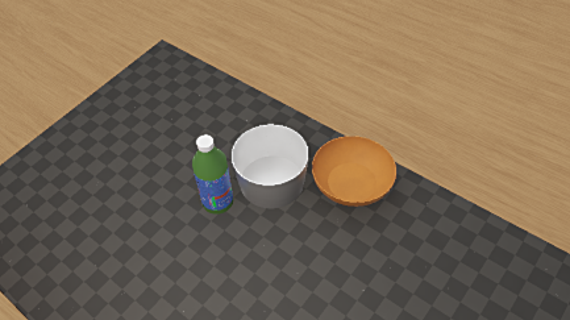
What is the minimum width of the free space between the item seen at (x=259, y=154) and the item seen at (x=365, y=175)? roughly 11 millimeters
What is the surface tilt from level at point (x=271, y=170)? roughly 0°
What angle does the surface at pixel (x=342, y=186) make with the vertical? roughly 90°
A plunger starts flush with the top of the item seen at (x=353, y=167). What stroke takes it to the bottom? roughly 50 millimeters
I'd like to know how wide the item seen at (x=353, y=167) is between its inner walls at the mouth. roughly 165 millimeters
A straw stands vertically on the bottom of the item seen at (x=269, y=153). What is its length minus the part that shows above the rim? roughly 96 millimeters
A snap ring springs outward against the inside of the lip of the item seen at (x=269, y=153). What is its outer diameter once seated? roughly 152 millimeters
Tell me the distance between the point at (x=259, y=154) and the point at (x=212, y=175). roughly 205 millimeters
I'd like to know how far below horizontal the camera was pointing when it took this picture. roughly 53°
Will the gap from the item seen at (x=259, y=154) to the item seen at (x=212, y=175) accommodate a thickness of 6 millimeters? yes
